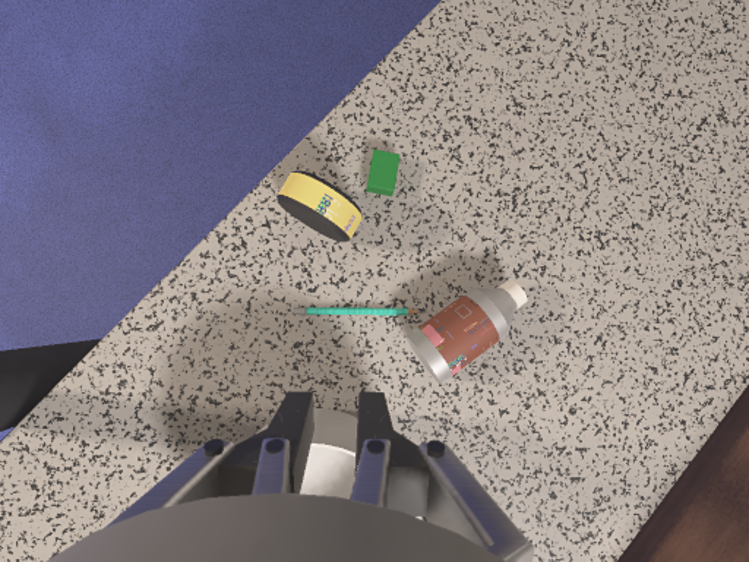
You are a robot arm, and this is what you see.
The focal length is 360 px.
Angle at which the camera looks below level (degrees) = 84
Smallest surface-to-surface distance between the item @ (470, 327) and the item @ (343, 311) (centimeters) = 1.5
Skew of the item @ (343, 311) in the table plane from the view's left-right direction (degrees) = 0
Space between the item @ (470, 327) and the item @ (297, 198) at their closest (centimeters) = 11.6
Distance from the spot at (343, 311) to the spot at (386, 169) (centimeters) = 16.5
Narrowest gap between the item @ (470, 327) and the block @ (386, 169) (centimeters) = 13.7
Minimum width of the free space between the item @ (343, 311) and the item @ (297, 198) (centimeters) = 7.3
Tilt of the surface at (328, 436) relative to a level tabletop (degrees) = 89
